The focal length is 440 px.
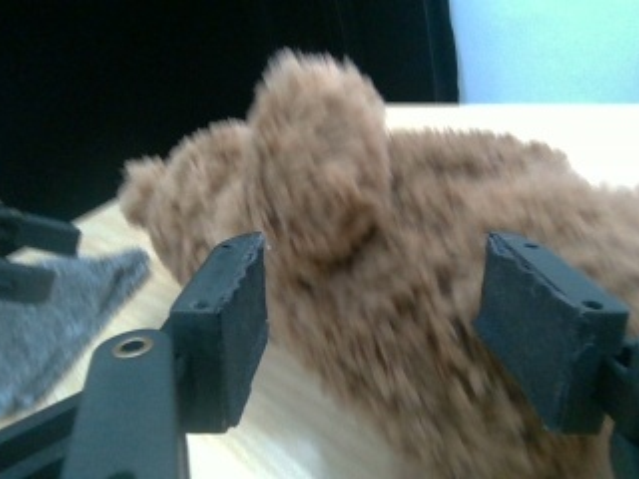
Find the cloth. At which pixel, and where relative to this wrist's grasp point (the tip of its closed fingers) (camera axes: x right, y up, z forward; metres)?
(24, 318), offset (-0.234, -0.053, 0.220)

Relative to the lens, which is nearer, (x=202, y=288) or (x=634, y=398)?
(x=634, y=398)

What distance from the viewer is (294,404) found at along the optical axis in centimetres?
22.1

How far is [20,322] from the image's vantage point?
1.078ft

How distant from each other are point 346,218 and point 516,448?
0.268ft

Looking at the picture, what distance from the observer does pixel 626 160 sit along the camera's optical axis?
323 mm

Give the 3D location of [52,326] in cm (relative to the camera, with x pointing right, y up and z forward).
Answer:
(-19.1, -6.2, 31.7)

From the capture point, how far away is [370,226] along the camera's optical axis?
137 mm

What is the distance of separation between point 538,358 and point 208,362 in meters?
0.058

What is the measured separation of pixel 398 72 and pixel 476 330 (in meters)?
1.571

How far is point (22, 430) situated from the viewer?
2.48 inches

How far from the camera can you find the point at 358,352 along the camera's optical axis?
0.139 meters

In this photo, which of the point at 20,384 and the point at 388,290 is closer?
the point at 388,290

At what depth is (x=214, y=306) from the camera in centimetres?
7.4

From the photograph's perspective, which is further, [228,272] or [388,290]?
[388,290]

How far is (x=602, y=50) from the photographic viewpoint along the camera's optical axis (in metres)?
1.436

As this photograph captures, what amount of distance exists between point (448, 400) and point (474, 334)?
0.027m

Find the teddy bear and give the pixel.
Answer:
(322,190)

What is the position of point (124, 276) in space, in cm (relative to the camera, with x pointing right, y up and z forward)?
(-15.5, -3.0, 35.3)
